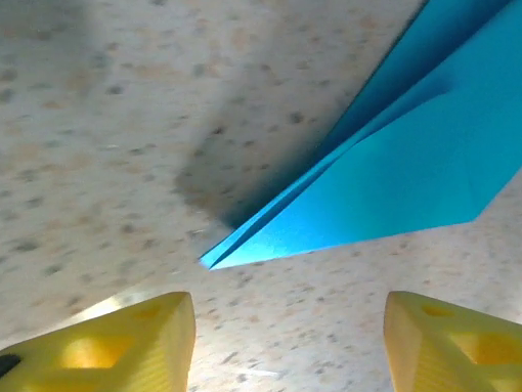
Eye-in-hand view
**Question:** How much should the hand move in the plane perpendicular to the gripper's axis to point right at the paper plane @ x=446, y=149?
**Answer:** I'd say 56 mm right and 14 mm up.

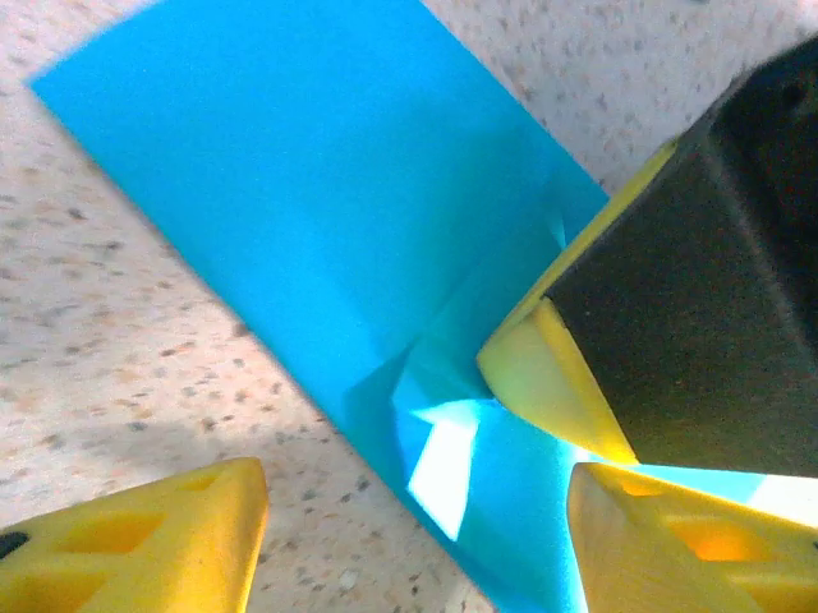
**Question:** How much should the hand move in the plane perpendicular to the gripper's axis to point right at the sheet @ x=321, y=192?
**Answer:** I'd say 25 mm left and 40 mm up.

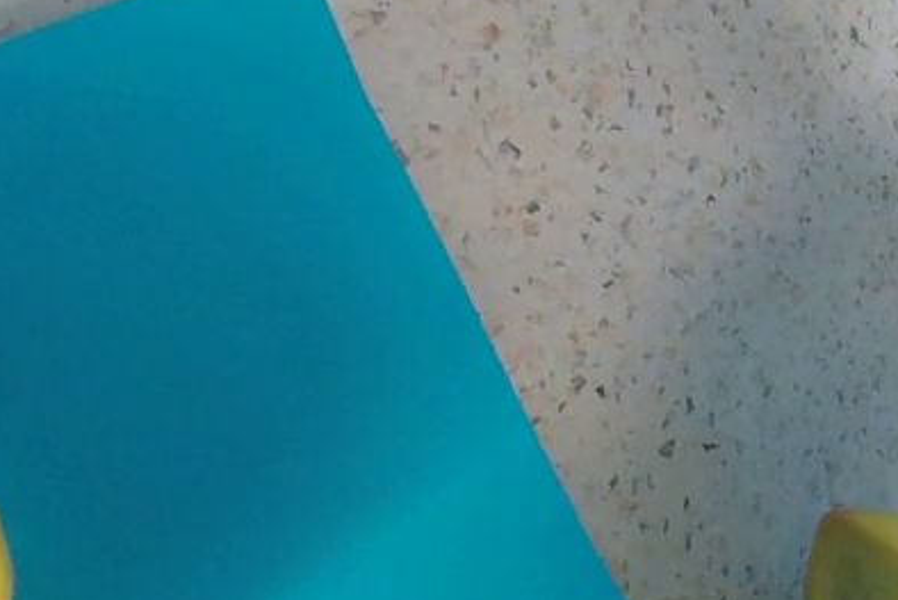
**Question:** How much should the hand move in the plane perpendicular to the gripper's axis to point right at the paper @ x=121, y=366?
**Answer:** I'd say 33 mm left and 12 mm up.

